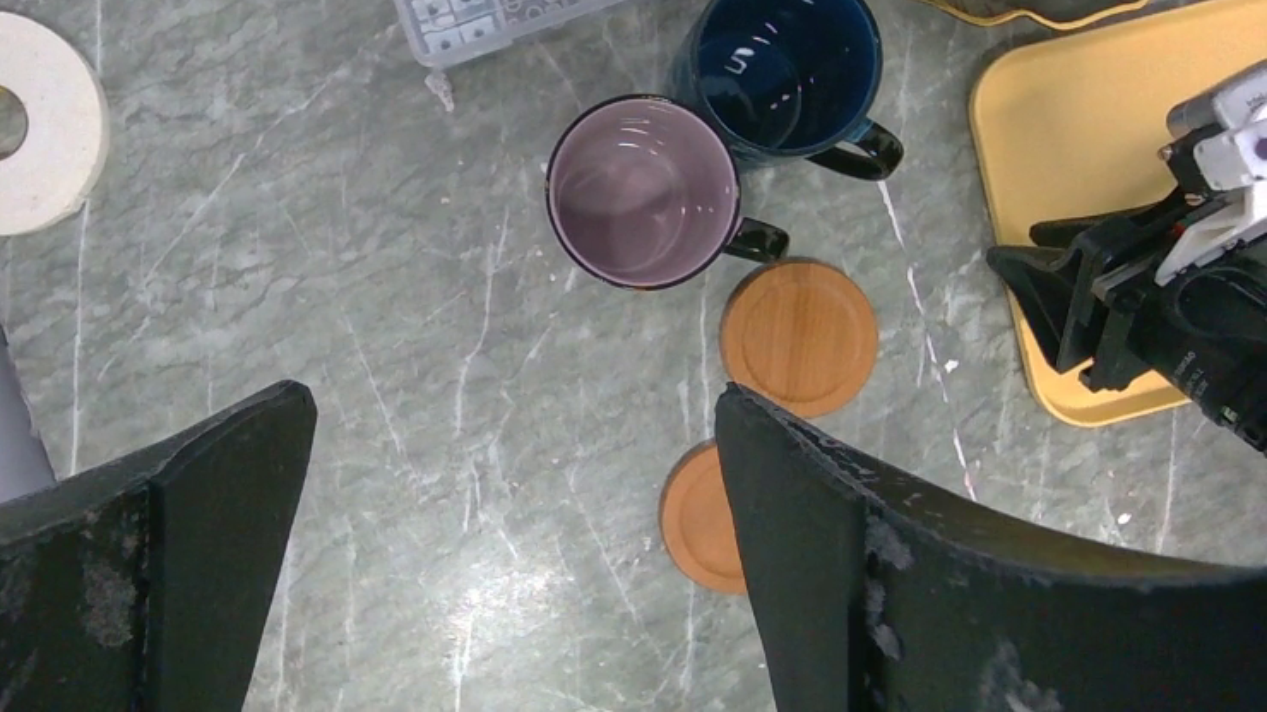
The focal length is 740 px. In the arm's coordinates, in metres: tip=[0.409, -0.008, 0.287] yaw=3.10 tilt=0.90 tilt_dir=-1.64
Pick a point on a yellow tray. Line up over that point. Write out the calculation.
Yellow tray: at (1077, 94)
Where the gripper would land: (514, 341)
Gap right in the image ≈ 0.326 m
Gap up in the image ≈ 0.147 m
Image right, in the arm's axes = (cos(yaw), sin(yaw)) = (cos(3.10), sin(3.10)) = (-0.999, 0.042)
Image up, in the arm's axes = (-sin(yaw), cos(yaw)) = (-0.042, -0.999)
Move = gap right * image right + gap up * image up = 0.326 * (-0.999, 0.042) + 0.147 * (-0.042, -0.999) = (-0.332, -0.133) m
Target = tip + move = (0.409, -0.008) + (-0.332, -0.133) = (0.077, -0.141) m
Distance to move = sqrt((-0.332)^2 + (-0.133)^2) = 0.358 m
Already lined up (within 0.02 m)? 0.358 >= 0.02, so no
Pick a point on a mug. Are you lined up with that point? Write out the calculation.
Mug: at (644, 197)
Where the gripper would land: (514, 341)
Gap right in the image ≈ 0.073 m
Gap up in the image ≈ 0.082 m
Image right, in the arm's axes = (cos(yaw), sin(yaw)) = (cos(3.10), sin(3.10)) = (-0.999, 0.042)
Image up, in the arm's axes = (-sin(yaw), cos(yaw)) = (-0.042, -0.999)
Move = gap right * image right + gap up * image up = 0.073 * (-0.999, 0.042) + 0.082 * (-0.042, -0.999) = (-0.076, -0.079) m
Target = tip + move = (0.409, -0.008) + (-0.076, -0.079) = (0.333, -0.087) m
Distance to move = sqrt((-0.076)^2 + (-0.079)^2) = 0.110 m
Lined up (within 0.02 m)? 0.110 >= 0.02, so no
